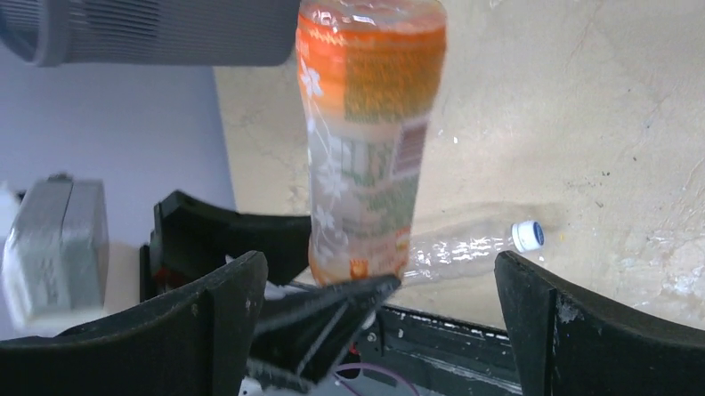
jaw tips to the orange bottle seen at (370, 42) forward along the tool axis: 2.2 in
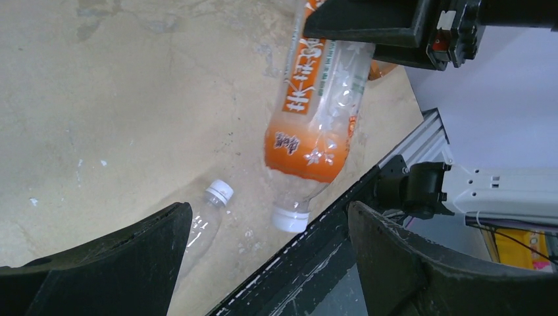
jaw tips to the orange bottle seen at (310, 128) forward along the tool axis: 2.5 in
